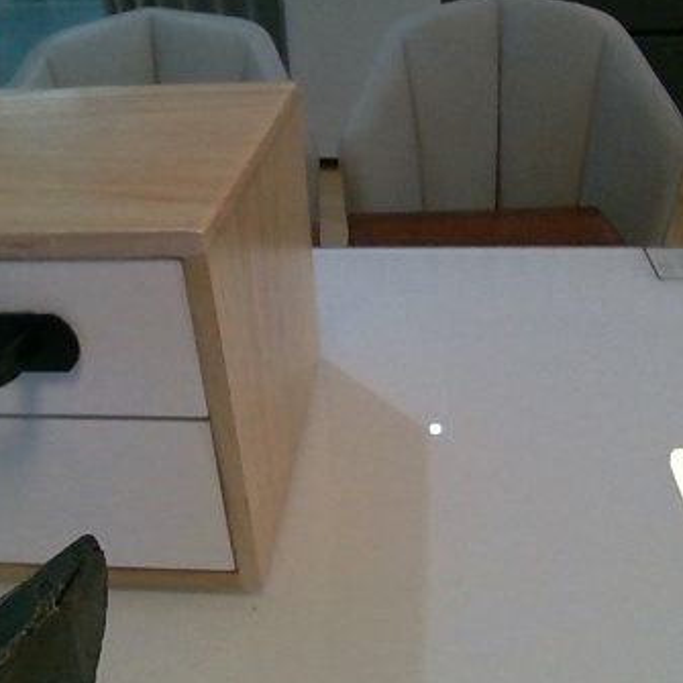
how far ahead of the gripper tips is the drawer near (129, 310) along its axis -> 24.2 cm
Should you shift left or right to be lined up with the drawer near (129, 310)? -> left
